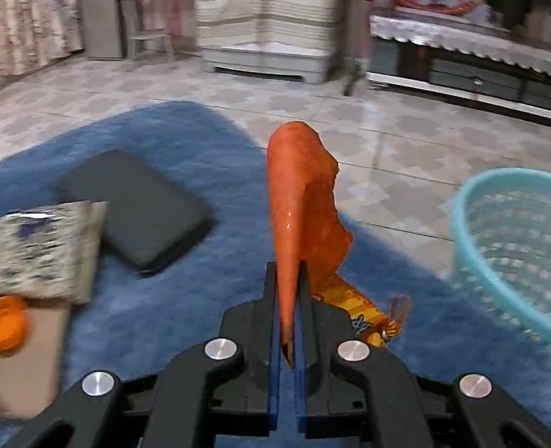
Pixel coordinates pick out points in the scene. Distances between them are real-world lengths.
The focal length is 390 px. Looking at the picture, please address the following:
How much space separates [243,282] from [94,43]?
284.8 cm

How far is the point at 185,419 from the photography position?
0.200 feet

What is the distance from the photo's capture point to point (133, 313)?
24.3cm

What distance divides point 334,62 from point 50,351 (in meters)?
2.09

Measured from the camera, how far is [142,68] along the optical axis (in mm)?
2240

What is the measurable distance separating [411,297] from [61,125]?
5.960 feet

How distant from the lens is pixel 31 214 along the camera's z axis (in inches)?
11.29

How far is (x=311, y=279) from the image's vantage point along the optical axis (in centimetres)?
13.2

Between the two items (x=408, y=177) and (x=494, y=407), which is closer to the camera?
(x=494, y=407)

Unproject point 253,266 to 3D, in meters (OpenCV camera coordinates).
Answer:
(-0.016, 0.030, 0.278)

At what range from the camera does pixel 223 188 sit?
0.35 metres

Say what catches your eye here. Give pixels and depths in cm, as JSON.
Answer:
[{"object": "closed black laptop", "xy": [137, 209], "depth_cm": 30.6}, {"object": "blue rug", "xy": [172, 320], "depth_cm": 24.2}, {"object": "tiled floor", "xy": [413, 149], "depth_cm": 145.5}]

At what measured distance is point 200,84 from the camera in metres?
1.98

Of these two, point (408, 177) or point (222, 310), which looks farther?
point (408, 177)

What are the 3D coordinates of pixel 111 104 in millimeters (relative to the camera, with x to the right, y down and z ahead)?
(-837, -585, 1789)

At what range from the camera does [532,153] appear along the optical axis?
57.57 inches

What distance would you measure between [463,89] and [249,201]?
1.89 meters

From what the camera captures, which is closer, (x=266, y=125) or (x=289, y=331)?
(x=289, y=331)
